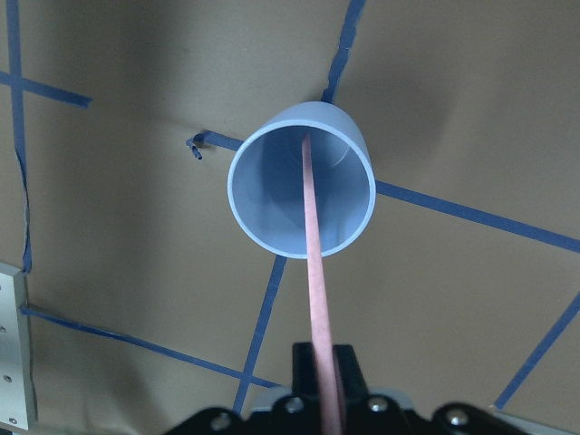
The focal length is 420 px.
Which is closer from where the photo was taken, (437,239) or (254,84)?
(254,84)

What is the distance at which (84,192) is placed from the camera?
36.4cm

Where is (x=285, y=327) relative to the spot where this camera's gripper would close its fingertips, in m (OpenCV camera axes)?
(-0.020, 0.048, 0.239)

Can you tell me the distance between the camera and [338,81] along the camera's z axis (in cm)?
29.1

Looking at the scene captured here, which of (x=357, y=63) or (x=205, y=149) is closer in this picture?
(x=357, y=63)

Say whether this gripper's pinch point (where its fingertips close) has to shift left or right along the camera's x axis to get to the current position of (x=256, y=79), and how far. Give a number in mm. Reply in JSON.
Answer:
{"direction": "left", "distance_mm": 39}

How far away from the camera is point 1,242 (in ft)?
1.327

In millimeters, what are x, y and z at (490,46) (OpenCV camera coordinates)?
(125, -108, 268)

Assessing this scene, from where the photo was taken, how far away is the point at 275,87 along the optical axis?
11.78 inches

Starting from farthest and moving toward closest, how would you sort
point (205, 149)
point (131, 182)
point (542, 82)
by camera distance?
point (131, 182)
point (205, 149)
point (542, 82)

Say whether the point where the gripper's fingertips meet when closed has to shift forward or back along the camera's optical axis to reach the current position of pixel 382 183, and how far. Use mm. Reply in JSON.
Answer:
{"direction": "forward", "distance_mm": 160}

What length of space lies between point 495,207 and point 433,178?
5.2 centimetres

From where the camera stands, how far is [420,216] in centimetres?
32.7

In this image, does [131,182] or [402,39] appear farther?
[131,182]

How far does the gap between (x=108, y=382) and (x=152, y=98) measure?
0.339 meters

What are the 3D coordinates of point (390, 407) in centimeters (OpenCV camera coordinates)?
(2.5, 5.1, 11.1)

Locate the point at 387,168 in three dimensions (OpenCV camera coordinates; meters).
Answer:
(0.069, -0.035, 0.314)

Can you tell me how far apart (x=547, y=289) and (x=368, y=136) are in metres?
0.195

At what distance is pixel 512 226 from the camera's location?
0.319 metres

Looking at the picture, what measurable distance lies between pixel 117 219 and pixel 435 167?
27.1cm

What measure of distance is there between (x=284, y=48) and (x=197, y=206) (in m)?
0.146

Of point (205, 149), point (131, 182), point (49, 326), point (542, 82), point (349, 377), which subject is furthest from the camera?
point (49, 326)

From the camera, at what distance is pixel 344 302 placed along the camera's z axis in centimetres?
37.5

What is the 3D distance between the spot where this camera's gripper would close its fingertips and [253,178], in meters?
0.131

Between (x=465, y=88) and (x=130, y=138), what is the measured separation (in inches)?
9.92

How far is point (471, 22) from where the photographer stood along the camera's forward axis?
0.263 m

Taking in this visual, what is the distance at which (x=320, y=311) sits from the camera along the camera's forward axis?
0.157 m
